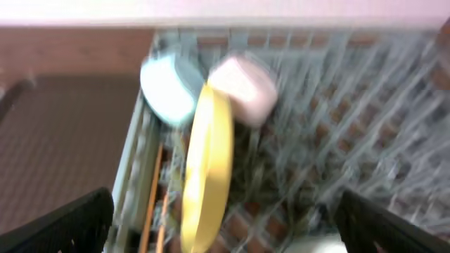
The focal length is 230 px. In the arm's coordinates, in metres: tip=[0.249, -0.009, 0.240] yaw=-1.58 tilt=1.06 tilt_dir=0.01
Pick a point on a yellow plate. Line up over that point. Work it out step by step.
Yellow plate: at (209, 153)
Going straight down, the gripper lands: below the picture
Gap right in the picture ≈ -0.013 m
Gap up in the picture ≈ 0.061 m
Picture right, in the arm's axes = (cos(yaw), sin(yaw)) = (cos(-1.58), sin(-1.58)) = (-0.009, -1.000)
Picture up, in the arm's axes = (-sin(yaw), cos(yaw)) = (1.000, -0.009)
Move = gap right × picture right + gap up × picture up = -0.013 × (-0.009, -1.000) + 0.061 × (1.000, -0.009) = (0.061, 0.012) m
Goal = tip + move = (0.249, -0.009) + (0.061, 0.012) = (0.310, 0.003) m
Distance to move = √(0.061² + 0.012²) = 0.062 m
Lined up before the move (within 0.02 m)? 0.062 ≥ 0.02, so no
